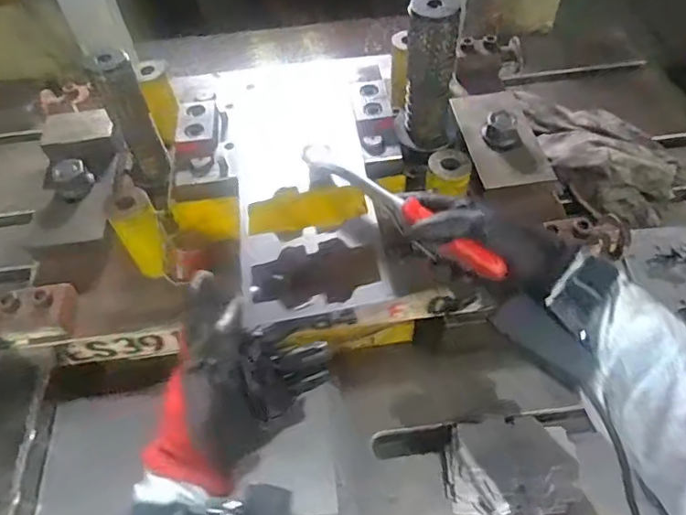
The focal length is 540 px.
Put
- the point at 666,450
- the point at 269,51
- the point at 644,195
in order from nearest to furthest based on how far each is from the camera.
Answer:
the point at 666,450 < the point at 644,195 < the point at 269,51

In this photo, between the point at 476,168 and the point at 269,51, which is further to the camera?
the point at 269,51

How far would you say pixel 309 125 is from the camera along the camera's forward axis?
1.818ft

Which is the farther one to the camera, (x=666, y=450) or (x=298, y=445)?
(x=298, y=445)

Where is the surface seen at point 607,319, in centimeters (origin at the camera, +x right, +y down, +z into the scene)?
(17.3, 4.0, 35.8)

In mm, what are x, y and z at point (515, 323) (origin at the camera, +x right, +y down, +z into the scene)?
(115, 43, 364)

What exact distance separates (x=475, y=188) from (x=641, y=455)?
0.311m

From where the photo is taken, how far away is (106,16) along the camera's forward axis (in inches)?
42.85

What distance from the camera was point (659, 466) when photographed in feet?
1.112

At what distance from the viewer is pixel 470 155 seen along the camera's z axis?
61.0 cm

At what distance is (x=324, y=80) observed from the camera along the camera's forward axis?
59.9 centimetres

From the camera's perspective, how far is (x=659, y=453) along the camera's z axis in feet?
1.109

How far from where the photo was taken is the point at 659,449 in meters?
0.338

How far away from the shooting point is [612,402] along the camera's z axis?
1.178ft

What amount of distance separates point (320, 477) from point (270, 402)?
0.135 metres

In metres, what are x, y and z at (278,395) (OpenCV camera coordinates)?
(-0.049, 0.105, 0.422)

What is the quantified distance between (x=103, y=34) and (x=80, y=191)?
0.648m

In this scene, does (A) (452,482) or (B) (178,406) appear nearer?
(B) (178,406)

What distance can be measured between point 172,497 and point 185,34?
1.281 meters

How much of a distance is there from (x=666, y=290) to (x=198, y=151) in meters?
0.516

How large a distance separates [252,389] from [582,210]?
545 mm

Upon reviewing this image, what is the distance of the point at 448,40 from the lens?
483mm

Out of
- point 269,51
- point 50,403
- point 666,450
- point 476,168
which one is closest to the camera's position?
point 666,450
